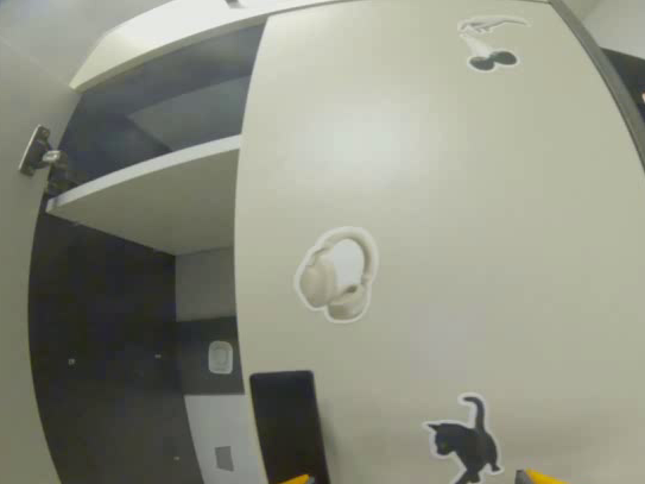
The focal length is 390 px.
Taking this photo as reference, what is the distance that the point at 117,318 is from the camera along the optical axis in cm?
42.2

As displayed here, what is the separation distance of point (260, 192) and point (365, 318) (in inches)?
4.04

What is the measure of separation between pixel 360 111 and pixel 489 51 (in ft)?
0.371

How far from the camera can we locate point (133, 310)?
0.457 metres

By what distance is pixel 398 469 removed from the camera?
0.162 m

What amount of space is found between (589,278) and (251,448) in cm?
52.9

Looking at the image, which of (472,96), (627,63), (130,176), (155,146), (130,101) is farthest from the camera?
(627,63)

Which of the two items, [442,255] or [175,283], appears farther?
[175,283]

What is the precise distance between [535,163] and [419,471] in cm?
20.9

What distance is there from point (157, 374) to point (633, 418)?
54.0 cm

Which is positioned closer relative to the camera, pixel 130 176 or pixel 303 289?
pixel 303 289

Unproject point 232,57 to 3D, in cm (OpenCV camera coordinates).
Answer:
(-11.0, -23.2, 36.9)

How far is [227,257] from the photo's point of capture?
0.575m

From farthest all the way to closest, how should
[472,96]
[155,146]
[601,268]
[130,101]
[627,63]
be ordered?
[627,63] → [155,146] → [130,101] → [472,96] → [601,268]

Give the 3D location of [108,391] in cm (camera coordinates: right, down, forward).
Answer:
(-25.9, 17.1, 36.0)

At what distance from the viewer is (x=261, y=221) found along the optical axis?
0.707ft

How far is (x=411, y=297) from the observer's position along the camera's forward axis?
187 mm

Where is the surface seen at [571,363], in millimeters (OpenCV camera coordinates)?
(129, 68, 157)

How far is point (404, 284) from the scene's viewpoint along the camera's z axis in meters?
0.190

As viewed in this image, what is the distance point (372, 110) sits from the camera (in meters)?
0.227

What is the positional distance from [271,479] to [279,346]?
3.05 inches

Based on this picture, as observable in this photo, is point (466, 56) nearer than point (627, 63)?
Yes

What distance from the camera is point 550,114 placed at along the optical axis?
20.2cm
